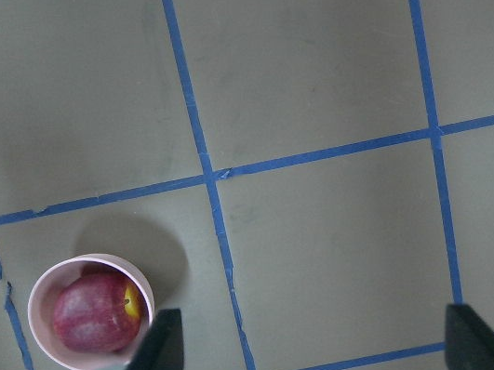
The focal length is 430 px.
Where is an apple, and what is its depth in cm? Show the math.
Location: (98, 309)
Edges: (54, 311), (140, 311)
Size in the image = 140 − 54 = 86 px
Physical size ≈ 8.1 cm
Depth = focal length × physical size / size in the image = 430 × 8.1 / 86 = 40.5 cm
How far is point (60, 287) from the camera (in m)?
0.439
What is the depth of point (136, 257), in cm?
46.3
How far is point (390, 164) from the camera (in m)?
0.446
